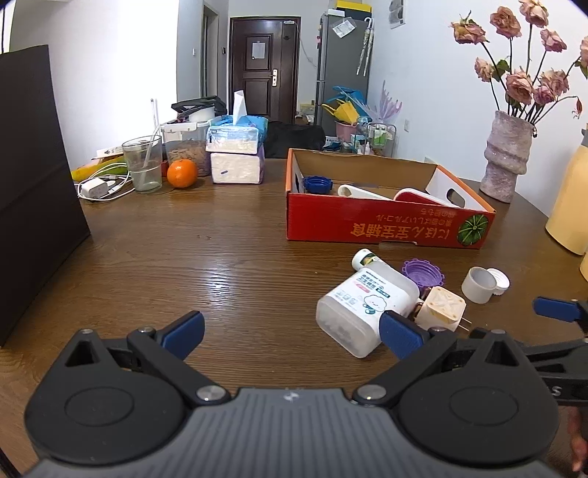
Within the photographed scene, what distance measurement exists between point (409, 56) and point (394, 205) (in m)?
1.994

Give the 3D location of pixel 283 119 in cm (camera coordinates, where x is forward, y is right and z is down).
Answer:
(443.4, -16.3, -219.4)

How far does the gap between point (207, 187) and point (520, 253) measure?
0.627 m

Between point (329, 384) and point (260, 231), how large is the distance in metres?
0.246

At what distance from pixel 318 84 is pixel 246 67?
2003 mm

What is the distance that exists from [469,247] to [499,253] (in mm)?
73

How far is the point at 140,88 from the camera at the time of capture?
7.080 ft

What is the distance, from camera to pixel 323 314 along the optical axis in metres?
0.238

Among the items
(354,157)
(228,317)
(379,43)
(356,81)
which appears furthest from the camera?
(356,81)

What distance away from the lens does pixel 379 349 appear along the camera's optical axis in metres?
0.235

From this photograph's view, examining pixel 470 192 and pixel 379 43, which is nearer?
pixel 470 192

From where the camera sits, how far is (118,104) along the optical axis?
2.213m

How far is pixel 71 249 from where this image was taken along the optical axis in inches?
12.63

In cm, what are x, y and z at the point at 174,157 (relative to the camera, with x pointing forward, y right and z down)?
(54.8, -26.2, -19.4)

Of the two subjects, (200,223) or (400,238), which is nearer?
(400,238)

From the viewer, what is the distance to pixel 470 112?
3.345 ft

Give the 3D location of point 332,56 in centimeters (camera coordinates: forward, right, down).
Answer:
(246.6, 43.5, -205.8)

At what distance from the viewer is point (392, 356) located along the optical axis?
0.747 ft

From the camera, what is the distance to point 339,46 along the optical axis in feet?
7.846

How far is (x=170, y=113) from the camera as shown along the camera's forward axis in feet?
7.716

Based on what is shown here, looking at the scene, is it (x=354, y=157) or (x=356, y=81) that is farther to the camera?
(x=356, y=81)

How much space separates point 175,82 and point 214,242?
2636 millimetres

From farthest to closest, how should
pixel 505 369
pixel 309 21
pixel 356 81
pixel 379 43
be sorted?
1. pixel 309 21
2. pixel 356 81
3. pixel 379 43
4. pixel 505 369
